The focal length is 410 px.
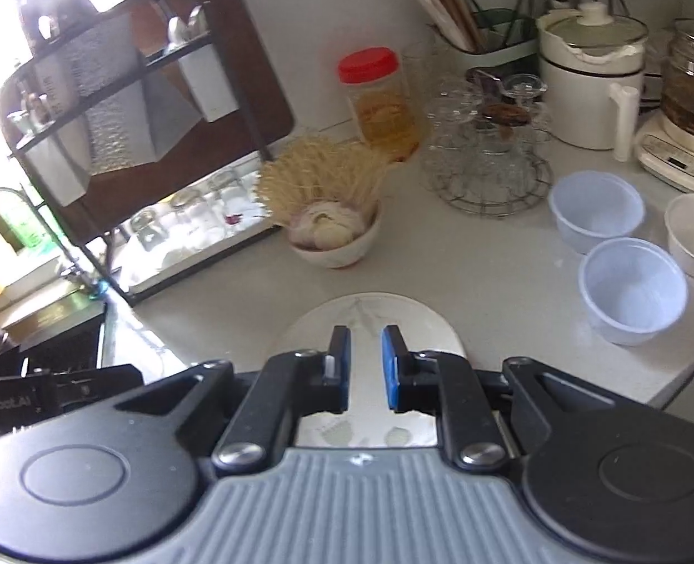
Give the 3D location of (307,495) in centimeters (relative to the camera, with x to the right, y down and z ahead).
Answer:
(-0.6, 2.9, 5.1)

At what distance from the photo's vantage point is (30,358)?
584mm

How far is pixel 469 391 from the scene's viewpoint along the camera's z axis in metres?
0.078

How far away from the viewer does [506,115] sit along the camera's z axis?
40.8cm

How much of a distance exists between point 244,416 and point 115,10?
1.522 ft

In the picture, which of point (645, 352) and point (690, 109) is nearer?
point (645, 352)

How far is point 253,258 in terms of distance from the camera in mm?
566

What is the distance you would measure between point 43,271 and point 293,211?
58.6 centimetres

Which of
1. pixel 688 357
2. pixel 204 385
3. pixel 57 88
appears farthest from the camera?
pixel 57 88

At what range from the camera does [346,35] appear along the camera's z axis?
55.4cm

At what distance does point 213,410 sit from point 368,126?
58.6 cm

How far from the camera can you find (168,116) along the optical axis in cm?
43.8

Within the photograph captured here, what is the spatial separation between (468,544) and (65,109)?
0.520 m

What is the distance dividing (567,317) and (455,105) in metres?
0.278

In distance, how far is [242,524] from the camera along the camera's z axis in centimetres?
4.4

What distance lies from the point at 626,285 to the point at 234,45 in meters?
0.572

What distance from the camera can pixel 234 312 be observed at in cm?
50.6

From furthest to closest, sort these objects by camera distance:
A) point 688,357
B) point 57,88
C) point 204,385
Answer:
point 57,88 → point 688,357 → point 204,385

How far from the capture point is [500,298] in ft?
1.377

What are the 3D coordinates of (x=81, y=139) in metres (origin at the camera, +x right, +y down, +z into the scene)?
(-0.321, -0.159, 0.395)

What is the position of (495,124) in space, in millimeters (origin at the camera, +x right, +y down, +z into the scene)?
(167, -174, 415)

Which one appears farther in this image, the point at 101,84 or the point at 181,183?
the point at 181,183
